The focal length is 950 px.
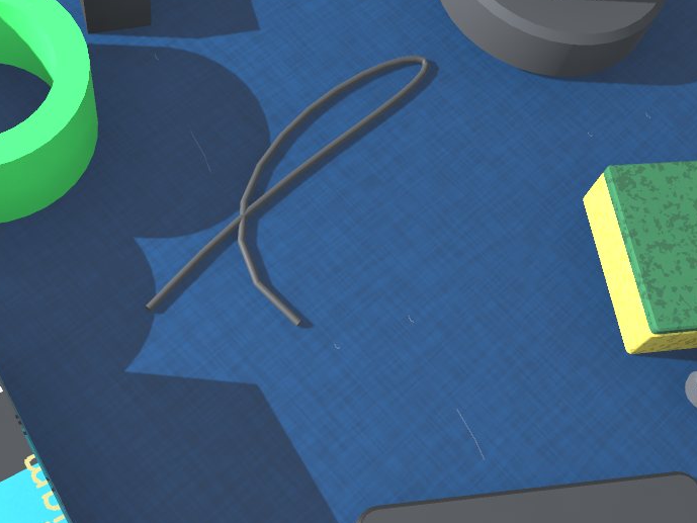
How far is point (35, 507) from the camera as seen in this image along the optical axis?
32.1cm

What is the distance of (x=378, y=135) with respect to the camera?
1.602 ft

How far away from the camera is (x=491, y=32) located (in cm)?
50.5

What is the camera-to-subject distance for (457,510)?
40.3cm

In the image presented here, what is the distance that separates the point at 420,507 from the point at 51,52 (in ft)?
0.86

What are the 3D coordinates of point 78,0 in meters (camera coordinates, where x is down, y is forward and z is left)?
(-0.135, 0.495, 0.140)

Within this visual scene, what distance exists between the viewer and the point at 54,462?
393 mm

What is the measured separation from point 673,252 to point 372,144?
0.509ft

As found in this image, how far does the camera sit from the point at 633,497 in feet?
1.37

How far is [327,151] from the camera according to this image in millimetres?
475

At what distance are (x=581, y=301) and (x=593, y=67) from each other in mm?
136

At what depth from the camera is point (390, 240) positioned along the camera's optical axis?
0.46 meters

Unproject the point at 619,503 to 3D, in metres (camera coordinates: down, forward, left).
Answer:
(0.106, 0.415, -0.118)

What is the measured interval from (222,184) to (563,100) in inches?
7.59

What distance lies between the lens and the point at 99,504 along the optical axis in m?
0.39

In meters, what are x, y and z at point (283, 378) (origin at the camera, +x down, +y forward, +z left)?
(0.052, 0.424, 0.029)
